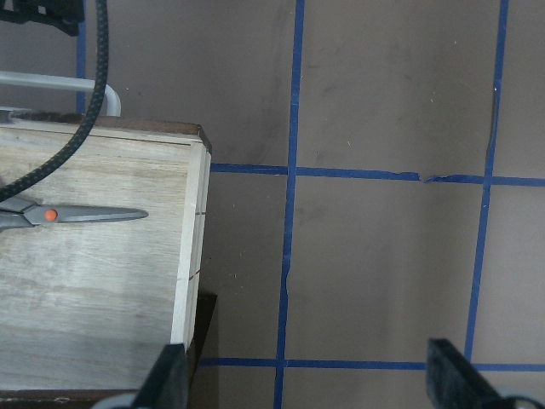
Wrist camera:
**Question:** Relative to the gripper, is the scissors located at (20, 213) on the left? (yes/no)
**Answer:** yes

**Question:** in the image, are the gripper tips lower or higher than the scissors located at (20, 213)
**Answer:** In the image, the gripper tips appear lower than the scissors located at (20, 213).

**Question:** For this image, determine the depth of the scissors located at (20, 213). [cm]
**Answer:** Close to 34.2 cm.

